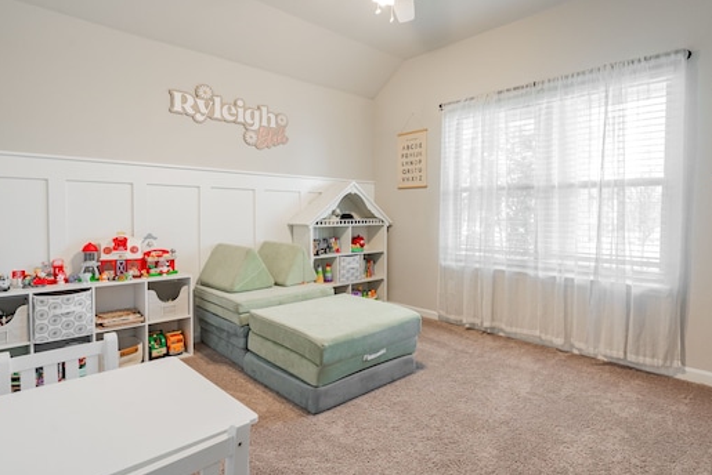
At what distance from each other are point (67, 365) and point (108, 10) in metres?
2.65

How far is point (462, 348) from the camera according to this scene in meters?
3.24

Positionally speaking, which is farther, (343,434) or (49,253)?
(49,253)

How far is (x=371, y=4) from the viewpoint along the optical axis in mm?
3202

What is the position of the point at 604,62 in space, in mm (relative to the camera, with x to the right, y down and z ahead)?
(1881, -1318, 2753)

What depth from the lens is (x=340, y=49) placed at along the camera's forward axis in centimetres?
388

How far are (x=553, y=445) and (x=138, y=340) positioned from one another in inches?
117

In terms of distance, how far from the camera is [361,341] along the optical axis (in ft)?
7.89

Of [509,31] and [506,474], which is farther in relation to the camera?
[509,31]

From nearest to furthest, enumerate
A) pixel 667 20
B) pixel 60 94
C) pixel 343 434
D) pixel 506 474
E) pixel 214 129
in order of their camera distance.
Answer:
pixel 506 474
pixel 343 434
pixel 667 20
pixel 60 94
pixel 214 129

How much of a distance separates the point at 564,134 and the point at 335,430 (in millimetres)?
2673

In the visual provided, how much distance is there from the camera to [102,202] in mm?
3133

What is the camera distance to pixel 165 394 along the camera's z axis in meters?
1.25

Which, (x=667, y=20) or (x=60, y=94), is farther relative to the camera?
(x=60, y=94)

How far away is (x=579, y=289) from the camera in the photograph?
2.97 metres

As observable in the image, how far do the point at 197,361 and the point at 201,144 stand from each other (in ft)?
5.94

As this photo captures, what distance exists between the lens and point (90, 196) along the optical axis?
3.08m

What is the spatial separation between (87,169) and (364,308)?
228 cm

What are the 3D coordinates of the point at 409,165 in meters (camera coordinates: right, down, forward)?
(0.62, -0.81, 4.28)

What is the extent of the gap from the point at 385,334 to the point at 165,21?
2.89 m

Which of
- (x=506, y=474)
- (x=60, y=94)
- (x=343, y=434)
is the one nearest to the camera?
(x=506, y=474)

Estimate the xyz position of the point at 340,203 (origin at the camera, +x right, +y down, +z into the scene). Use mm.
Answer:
(-149, -391, 4478)

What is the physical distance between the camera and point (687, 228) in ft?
8.02
